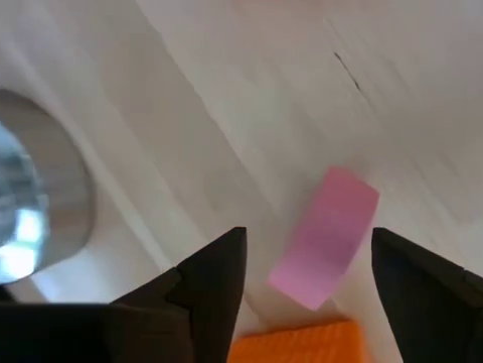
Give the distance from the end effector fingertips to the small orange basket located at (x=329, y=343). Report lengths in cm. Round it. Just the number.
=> 10
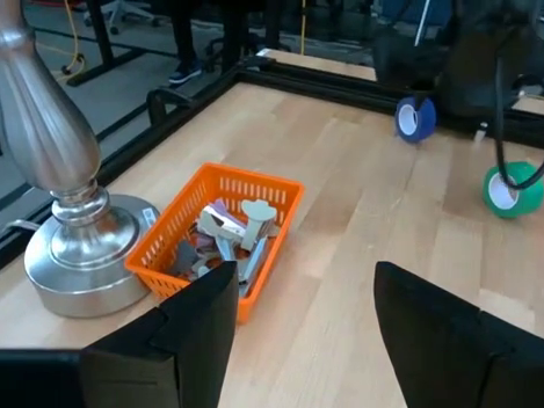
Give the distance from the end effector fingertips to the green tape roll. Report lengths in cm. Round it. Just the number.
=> 40
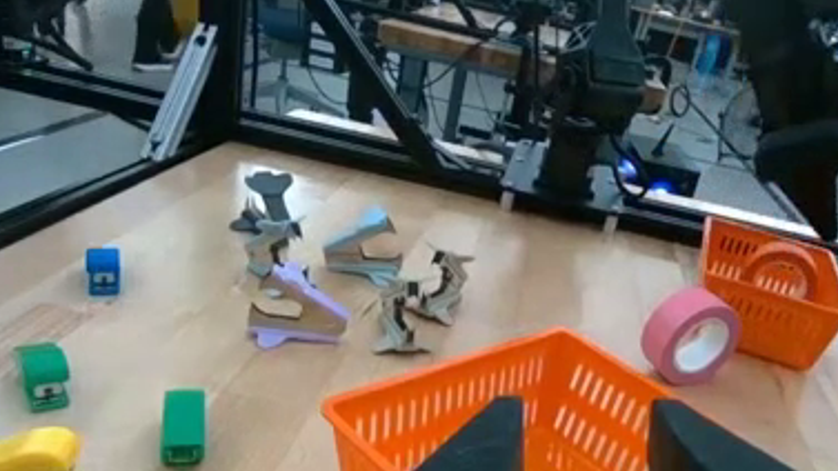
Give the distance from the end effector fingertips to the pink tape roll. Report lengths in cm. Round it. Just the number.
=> 36
